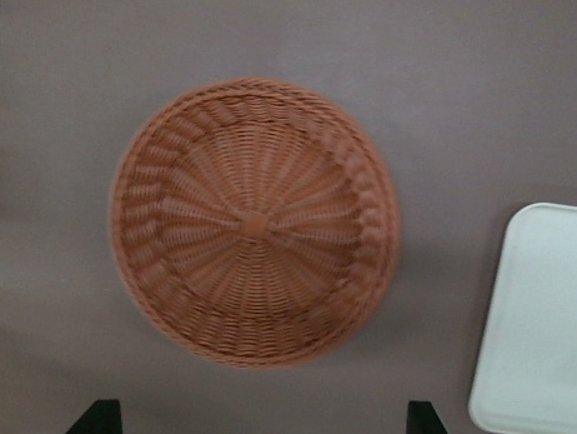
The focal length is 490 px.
Camera distance of the basket at (x=255, y=222)? Measure in cm. Tell me briefly.
52.7 cm, roughly.
Depth to the spot at pixel (x=259, y=9), please. Measure in cm. Tell me briefly.
About 51.0 cm from the camera.
I'd like the distance from the camera to the spot at pixel (x=179, y=183). Measure in cm. Tell me briefly.
53.0 cm or so.
Distance of the spot at pixel (x=259, y=9) relative to the basket at (x=255, y=222)? Measure in cm. Tell me briefly.
Roughly 21.7 cm in a straight line.
Compute the norm of the vector from the spot at pixel (x=179, y=183) to the spot at pixel (x=576, y=275). Measure in cm. Tell me briefly.
approx 43.8 cm
What's the depth to the spot at pixel (x=576, y=275)? Measure in cm. Tell me briefly.
50.4 cm, roughly.
